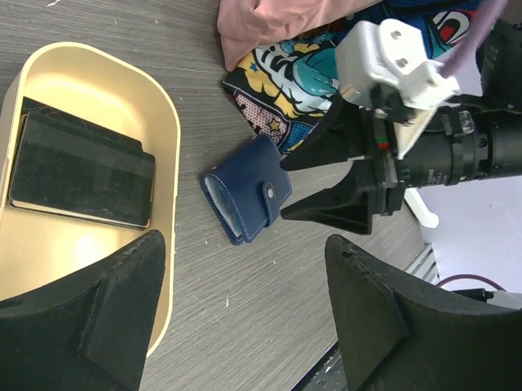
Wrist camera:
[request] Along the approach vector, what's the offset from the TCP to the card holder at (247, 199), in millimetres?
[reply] Around 130 mm
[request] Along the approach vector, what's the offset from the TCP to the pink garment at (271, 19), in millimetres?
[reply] Around 219 mm
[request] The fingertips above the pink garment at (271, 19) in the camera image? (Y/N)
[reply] N
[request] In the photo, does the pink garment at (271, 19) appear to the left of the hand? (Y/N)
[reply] N
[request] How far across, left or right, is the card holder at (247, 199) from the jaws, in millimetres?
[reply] Right 1 mm
